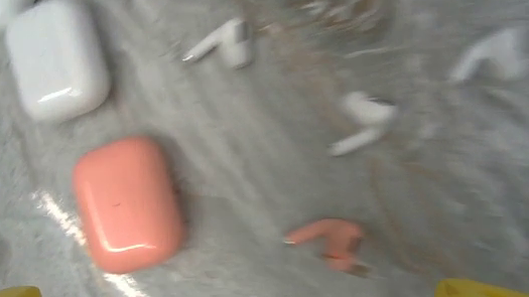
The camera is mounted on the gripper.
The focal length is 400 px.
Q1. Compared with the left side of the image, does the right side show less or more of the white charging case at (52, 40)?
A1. Less

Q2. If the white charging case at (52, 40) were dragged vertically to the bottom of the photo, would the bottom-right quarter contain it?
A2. No

